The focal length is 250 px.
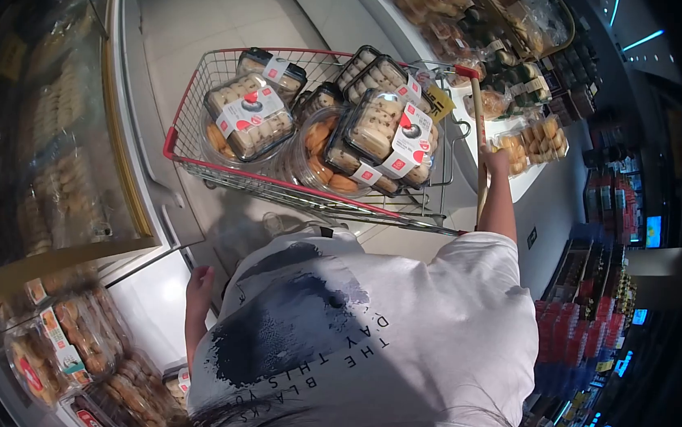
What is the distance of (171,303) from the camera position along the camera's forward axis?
0.52m

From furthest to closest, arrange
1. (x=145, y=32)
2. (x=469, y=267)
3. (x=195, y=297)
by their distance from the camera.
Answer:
(x=145, y=32), (x=195, y=297), (x=469, y=267)

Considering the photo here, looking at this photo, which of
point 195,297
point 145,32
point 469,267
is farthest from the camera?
point 145,32

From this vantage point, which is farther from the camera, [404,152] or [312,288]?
[404,152]

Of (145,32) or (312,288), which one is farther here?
(145,32)

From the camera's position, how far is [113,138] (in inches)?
17.35

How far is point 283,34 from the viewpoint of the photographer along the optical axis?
1359 millimetres

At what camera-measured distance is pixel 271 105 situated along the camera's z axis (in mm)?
505

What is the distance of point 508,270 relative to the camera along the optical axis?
0.924 ft

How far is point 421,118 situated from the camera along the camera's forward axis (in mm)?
475

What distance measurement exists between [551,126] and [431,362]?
1.34 metres

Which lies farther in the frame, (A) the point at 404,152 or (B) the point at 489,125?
(B) the point at 489,125

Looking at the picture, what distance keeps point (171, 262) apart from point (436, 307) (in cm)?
62.2

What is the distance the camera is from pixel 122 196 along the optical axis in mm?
437

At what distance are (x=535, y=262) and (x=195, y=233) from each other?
9.702 feet

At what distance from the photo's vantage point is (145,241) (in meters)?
0.48

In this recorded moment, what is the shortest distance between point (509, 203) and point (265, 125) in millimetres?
541

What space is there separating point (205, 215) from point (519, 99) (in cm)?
166.8

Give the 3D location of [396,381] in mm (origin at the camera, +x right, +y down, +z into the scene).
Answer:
(48, 136, 167)

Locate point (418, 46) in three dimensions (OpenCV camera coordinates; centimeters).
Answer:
(37.0, -76.0, 91.8)

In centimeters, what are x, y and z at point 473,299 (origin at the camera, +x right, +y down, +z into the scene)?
(13.8, 8.7, 22.1)

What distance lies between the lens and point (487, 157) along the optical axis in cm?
50.9

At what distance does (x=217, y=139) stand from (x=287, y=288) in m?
0.45
